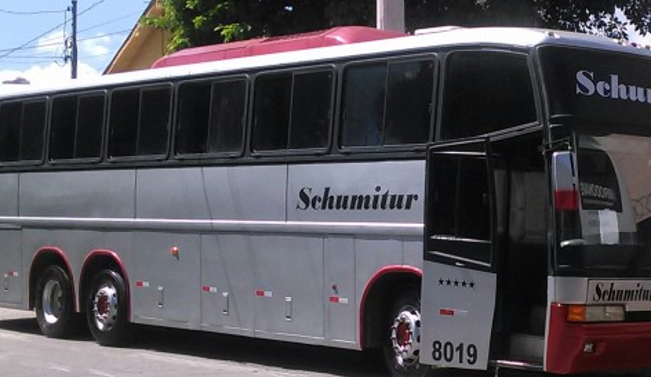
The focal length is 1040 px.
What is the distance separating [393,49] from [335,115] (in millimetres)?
1031

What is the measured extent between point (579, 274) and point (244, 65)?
5.48m

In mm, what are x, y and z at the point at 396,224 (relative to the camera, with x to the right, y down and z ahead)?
(740, 373, 10843)

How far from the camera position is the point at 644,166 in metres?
9.73

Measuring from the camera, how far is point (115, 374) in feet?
40.1

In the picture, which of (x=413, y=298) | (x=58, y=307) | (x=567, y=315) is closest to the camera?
(x=567, y=315)

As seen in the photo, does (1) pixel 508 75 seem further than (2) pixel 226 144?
No

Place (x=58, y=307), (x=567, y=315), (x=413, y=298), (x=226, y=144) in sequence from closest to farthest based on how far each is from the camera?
(x=567, y=315)
(x=413, y=298)
(x=226, y=144)
(x=58, y=307)

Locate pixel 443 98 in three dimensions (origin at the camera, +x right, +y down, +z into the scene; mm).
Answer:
(1182, -898, 10442)

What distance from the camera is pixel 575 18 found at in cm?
1736

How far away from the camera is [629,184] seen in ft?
31.3

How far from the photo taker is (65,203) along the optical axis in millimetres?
15625

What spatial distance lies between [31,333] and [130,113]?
4.61 meters

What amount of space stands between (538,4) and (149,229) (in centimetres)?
722

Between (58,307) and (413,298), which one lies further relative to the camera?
(58,307)

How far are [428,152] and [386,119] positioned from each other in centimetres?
79

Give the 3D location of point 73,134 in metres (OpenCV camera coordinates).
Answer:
(-3.74, -0.80, 15.60)

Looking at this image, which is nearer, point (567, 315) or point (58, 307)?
point (567, 315)

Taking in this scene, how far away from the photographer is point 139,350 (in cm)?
1480

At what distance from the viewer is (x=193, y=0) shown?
64.6ft

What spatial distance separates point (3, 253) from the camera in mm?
16924

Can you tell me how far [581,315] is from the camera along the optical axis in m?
9.15

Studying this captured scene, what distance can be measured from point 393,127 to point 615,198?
8.38 ft
